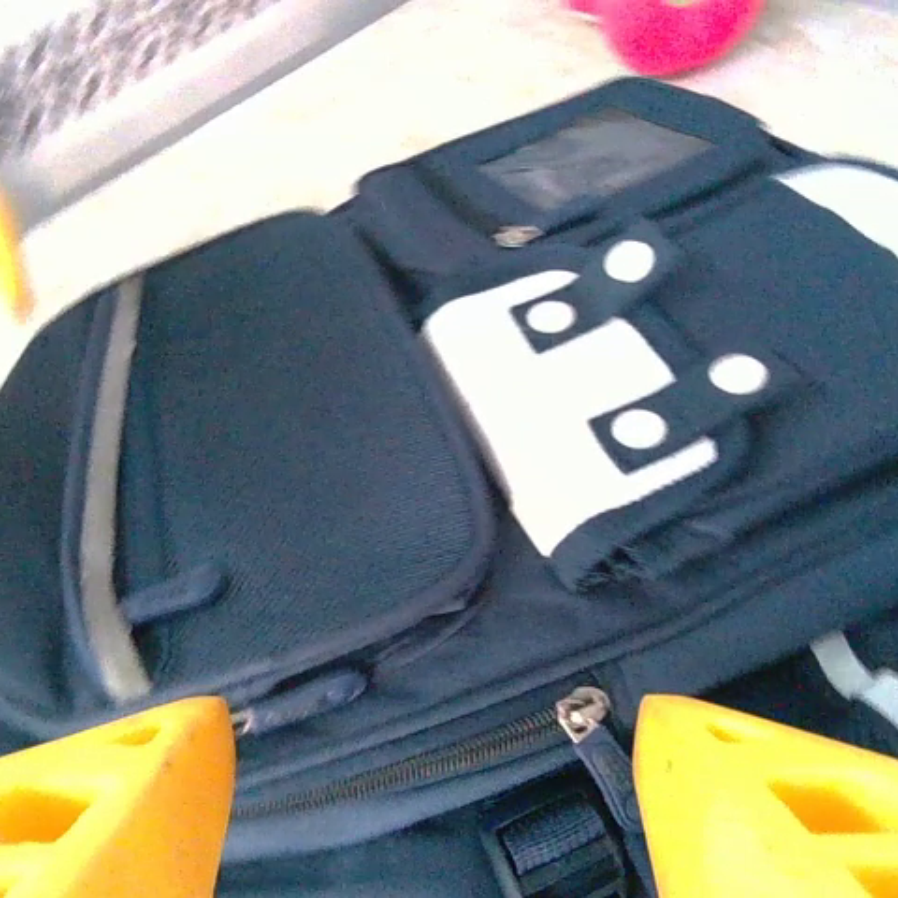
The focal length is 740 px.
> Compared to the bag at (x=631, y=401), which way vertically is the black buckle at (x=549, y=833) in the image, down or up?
Down.
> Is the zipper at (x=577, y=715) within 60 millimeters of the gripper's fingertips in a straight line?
No.
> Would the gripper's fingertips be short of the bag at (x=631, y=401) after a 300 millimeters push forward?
No.
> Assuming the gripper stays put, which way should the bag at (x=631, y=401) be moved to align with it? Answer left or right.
Left.
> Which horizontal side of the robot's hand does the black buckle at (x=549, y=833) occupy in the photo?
Right.
